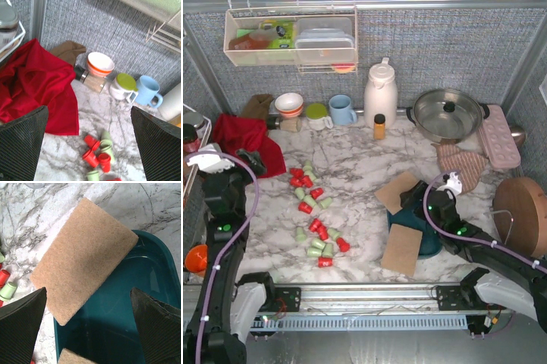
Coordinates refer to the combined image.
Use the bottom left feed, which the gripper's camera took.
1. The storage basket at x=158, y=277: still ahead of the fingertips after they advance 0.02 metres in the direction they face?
Yes
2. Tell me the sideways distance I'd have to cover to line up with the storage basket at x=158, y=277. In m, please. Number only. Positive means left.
-0.098
